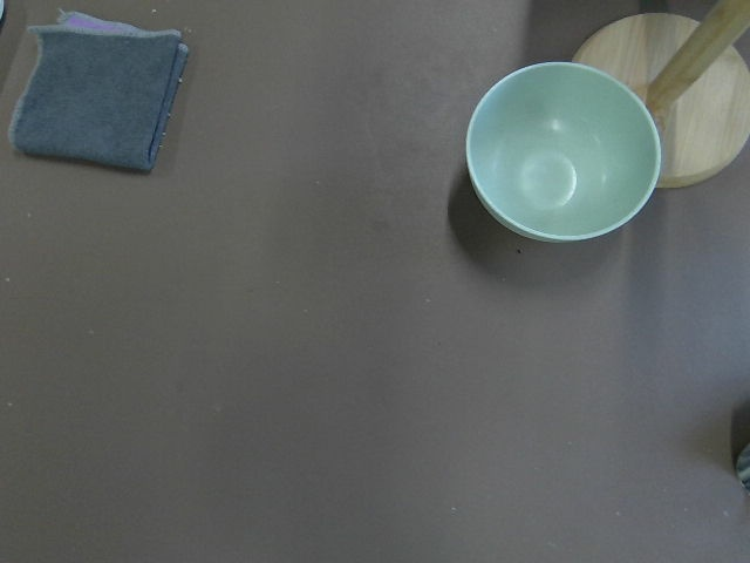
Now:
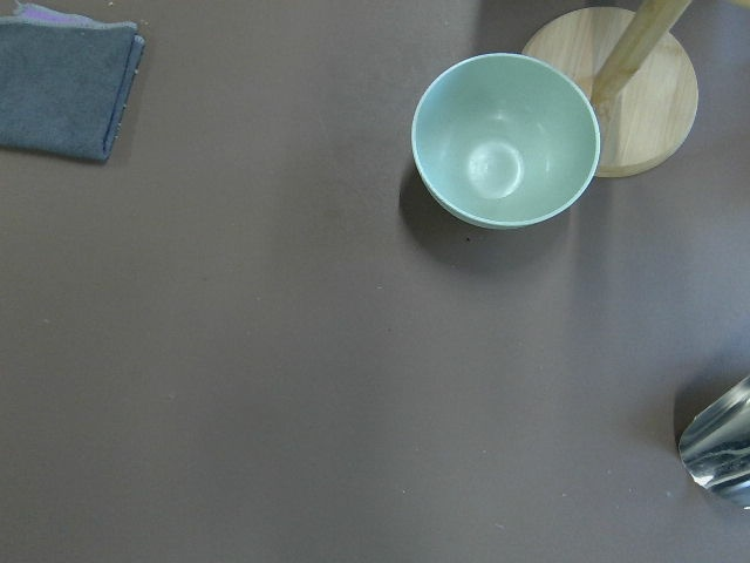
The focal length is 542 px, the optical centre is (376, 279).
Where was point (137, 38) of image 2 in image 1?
[181, 46]
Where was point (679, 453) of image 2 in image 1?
[736, 472]
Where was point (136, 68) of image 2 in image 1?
[180, 77]
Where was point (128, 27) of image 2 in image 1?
[172, 35]
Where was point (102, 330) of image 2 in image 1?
[150, 342]
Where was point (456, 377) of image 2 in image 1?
[508, 392]
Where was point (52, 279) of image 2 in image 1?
[99, 290]
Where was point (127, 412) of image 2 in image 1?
[176, 425]
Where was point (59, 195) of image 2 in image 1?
[104, 205]
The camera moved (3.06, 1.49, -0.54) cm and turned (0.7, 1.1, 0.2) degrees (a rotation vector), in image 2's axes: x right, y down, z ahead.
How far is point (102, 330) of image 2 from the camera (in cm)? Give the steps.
Same point in image 1: (150, 342)
Lens distortion: small
Corrected for the turn = (150, 342) rotated by (-0.7, -1.1, -0.2) degrees = (138, 350)
Disparity in x = 138 - 102 = 36 px
Pixels from centre = 138 - 376 = -238 px
Depth = (focal length × move right - pixels from centre × move ahead) / disparity = (542 × 3.06 - (-238) × (-0.54)) / 36 = (1658.52 - 128.52) / 36 = 1530 / 36 = 42.5 cm
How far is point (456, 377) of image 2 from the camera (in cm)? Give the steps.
Same point in image 1: (508, 392)
Lens distortion: small
Corrected for the turn = (508, 392) rotated by (-0.7, -1.1, -0.2) degrees = (498, 398)
Disparity in x = 498 - 456 = 42 px
Pixels from centre = 498 - 376 = 122 px
Depth = (focal length × move right - pixels from centre × move ahead) / disparity = (542 × 3.06 - 122 × (-0.54)) / 42 = (1658.52 - (-65.88)) / 42 = 1724.4 / 42 = 41.1 cm
